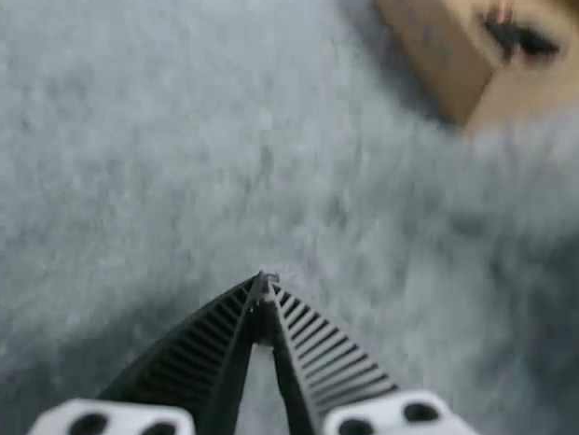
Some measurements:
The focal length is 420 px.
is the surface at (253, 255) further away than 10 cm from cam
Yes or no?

Yes.

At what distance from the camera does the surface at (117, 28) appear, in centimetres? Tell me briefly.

Approximately 30.9 cm.

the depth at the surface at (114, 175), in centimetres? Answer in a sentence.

It's 23.0 cm away.

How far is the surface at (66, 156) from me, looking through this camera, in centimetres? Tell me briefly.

About 23.8 cm from the camera.

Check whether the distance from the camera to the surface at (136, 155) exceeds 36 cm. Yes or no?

No.

